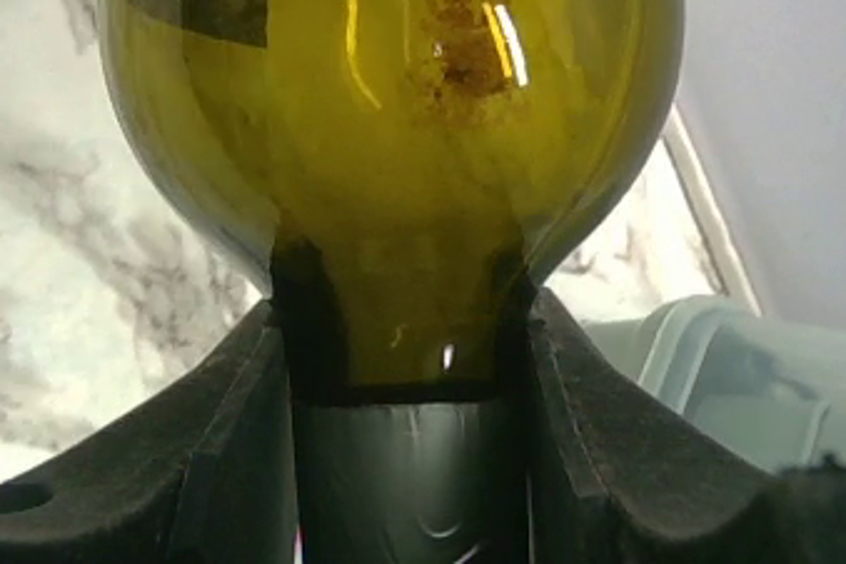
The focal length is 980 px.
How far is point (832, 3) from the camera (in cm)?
40.9
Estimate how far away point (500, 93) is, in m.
0.100
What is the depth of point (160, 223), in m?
0.319
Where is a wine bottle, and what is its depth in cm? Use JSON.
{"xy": [393, 11], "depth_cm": 9.7}
